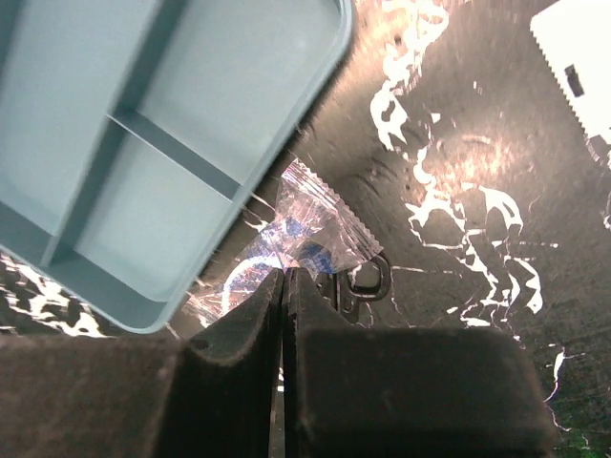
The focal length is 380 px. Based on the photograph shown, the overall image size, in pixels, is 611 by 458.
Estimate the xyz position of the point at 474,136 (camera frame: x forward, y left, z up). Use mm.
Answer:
(183, -83, 47)

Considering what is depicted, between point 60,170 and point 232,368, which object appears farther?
point 60,170

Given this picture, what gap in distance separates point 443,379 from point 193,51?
0.201m

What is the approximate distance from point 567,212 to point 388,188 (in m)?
0.091

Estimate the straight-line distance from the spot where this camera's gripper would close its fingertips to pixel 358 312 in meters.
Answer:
0.092

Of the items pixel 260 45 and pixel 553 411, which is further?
pixel 260 45

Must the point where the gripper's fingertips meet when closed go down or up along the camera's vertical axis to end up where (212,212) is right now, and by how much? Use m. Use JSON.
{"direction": "up", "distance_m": 0.028}

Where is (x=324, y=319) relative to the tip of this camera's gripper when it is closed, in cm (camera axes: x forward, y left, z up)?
(-5.9, -1.2, -0.4)

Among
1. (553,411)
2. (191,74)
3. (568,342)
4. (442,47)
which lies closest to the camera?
(553,411)

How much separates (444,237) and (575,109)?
3.30 inches

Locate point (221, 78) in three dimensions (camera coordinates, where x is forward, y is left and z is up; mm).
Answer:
(192, 43, 79)

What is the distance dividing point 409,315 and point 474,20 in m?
0.155

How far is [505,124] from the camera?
0.179 metres

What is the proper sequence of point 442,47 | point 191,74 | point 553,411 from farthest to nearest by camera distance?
point 191,74 > point 442,47 > point 553,411

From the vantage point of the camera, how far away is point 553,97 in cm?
17.2

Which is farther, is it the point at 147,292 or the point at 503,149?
the point at 147,292

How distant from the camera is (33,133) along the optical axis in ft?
0.711

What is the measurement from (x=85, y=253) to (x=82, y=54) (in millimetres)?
119

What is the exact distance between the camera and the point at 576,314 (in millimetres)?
207

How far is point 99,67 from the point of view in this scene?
198 mm

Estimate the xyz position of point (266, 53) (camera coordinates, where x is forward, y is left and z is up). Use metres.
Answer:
(0.184, 0.019, 0.088)

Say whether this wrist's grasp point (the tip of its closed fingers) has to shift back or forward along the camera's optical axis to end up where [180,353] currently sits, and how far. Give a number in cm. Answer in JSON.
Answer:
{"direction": "back", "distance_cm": 11.2}

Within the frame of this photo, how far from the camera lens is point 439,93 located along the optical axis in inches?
7.05

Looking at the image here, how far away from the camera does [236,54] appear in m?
0.187

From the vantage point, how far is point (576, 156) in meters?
0.180

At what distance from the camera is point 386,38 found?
175 mm

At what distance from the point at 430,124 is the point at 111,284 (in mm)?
217
